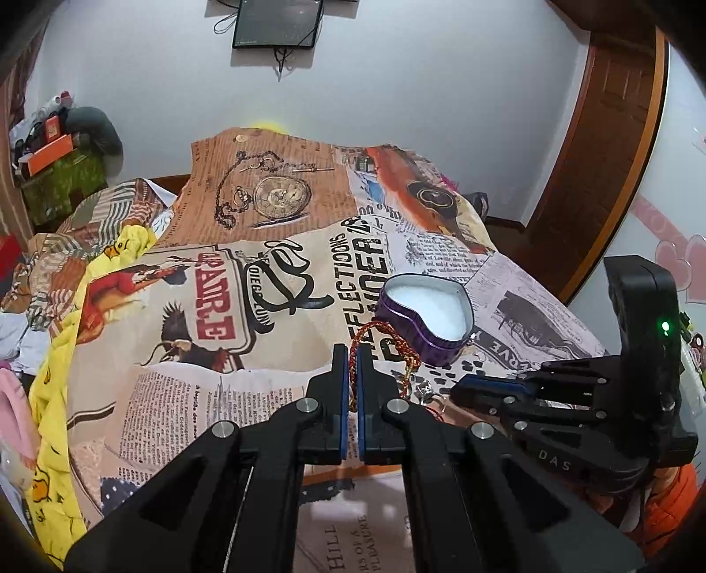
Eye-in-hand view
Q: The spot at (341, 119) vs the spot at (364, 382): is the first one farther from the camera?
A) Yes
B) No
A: A
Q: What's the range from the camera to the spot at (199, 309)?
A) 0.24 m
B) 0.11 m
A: A
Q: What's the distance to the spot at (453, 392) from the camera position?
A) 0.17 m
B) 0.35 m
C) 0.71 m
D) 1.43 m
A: A
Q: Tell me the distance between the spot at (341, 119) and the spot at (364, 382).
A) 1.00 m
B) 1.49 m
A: B
